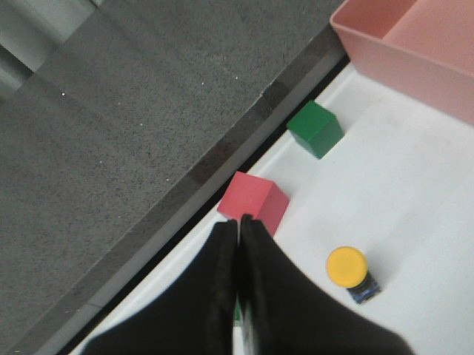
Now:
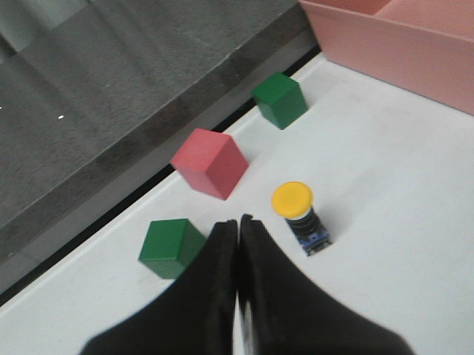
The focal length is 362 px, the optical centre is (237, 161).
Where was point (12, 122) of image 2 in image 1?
[53, 163]
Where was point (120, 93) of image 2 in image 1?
[155, 135]
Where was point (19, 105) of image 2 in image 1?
[55, 142]
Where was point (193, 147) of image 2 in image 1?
[237, 194]
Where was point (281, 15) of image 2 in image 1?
[309, 42]
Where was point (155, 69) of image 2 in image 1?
[185, 106]
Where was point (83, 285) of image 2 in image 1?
hidden
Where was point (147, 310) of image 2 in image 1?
on the gripper
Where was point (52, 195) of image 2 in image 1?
[113, 253]
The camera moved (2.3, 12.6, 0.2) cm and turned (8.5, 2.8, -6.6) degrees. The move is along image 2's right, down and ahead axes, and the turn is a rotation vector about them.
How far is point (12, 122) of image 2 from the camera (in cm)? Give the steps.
In image 1: (53, 163)
Lens distortion: small
Without the rotation = (53, 163) rotated by (-8.5, -2.8, 6.6) degrees = (27, 195)
Shift in y = 195 - 122 = 73 px
Pixels from centre = 195 - 161 = 34 px
Depth = (focal length · move down - pixels from centre · move ahead) / shift = (362 · 12.6 - 34 · 0.2) / 73 = (4561.2 - 6.8) / 73 = 4554.4 / 73 = 62.4 cm
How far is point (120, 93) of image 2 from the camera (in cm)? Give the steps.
In image 1: (155, 135)
Lens distortion: small
Without the rotation = (155, 135) rotated by (-8.5, -2.8, 6.6) degrees = (137, 178)
Shift in y = 178 - 93 = 85 px
Pixels from centre = 178 - 161 = 17 px
Depth = (focal length · move down - pixels from centre · move ahead) / shift = (362 · 12.6 - 17 · 0.2) / 85 = (4561.2 - 3.4) / 85 = 4557.8 / 85 = 53.6 cm
